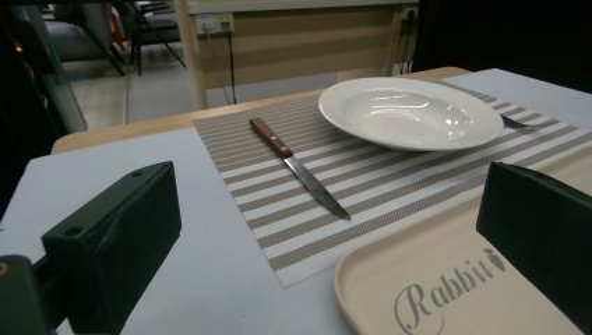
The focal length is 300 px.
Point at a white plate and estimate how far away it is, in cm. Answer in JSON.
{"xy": [409, 115], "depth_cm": 42.2}
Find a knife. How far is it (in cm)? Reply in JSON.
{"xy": [317, 190], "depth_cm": 28.7}
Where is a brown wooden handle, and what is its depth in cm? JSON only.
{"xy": [260, 126], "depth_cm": 38.1}
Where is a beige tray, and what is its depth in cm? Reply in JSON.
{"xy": [404, 275], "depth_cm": 20.8}
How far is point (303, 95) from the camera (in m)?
0.556
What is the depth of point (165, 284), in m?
0.206
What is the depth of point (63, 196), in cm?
28.4
